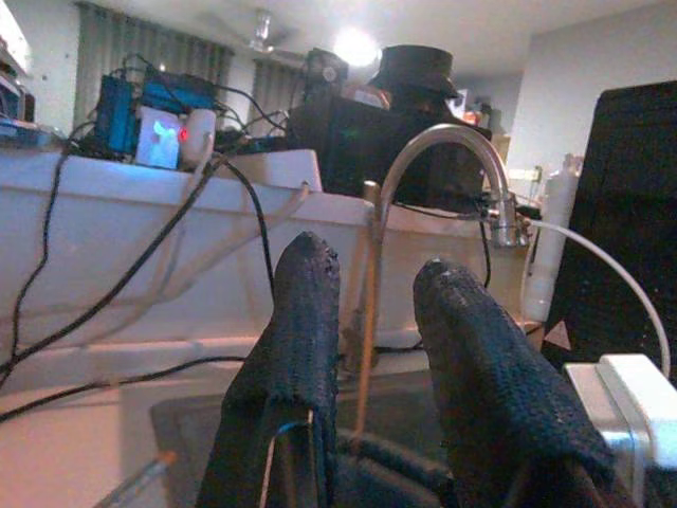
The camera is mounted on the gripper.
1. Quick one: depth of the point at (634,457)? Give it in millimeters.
119
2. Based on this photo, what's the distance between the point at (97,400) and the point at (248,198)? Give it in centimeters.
26.1
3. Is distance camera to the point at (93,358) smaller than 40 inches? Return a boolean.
true
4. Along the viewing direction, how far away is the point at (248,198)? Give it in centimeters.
49.3
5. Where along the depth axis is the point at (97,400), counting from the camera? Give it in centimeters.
43.3
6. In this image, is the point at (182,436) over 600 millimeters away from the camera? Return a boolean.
false
